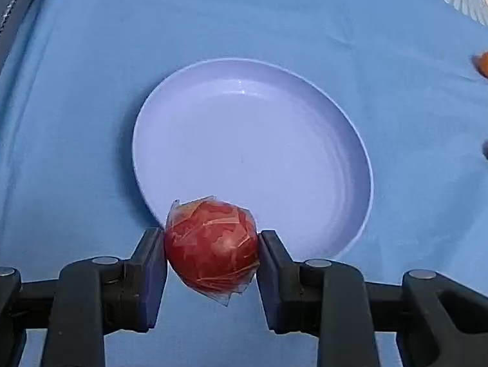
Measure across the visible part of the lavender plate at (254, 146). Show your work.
Real size ≈ 20.4 cm
Edge pixels: (134, 124), (372, 182)
Size in the image = √((372 - 134)² + (182 - 124)²) = 245 px
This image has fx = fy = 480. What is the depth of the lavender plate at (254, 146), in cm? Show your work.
Distance = focal length · real size / size in the image = 480 · 20.4 / 245 = 40.0 cm
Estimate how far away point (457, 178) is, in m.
0.44
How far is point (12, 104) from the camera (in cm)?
36.8
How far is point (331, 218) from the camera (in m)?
0.38
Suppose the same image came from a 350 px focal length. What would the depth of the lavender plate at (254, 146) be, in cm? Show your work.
Distance = focal length · real size / size in the image = 350 · 20.4 / 245 = 29.1 cm
